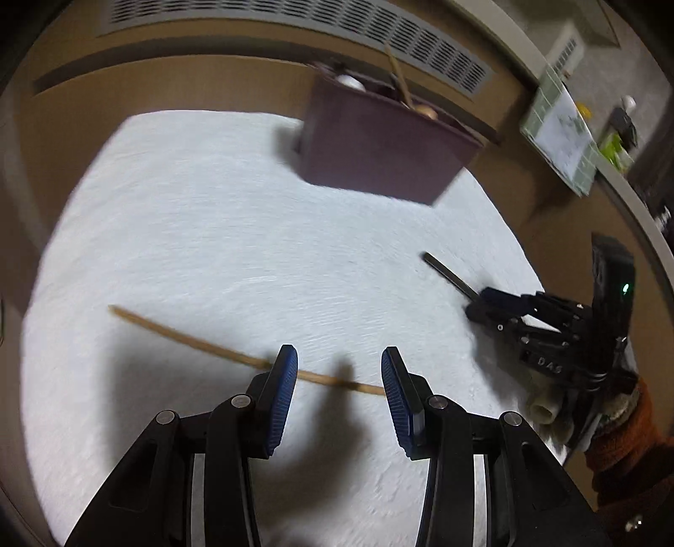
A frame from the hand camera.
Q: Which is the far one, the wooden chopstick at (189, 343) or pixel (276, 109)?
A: pixel (276, 109)
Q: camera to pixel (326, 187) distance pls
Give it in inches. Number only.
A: 9.5
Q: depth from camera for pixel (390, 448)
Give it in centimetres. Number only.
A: 13.0
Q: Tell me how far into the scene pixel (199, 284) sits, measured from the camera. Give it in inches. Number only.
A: 5.7
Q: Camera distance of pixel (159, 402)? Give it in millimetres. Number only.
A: 100
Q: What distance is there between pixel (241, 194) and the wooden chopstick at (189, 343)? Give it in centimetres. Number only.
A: 12.9
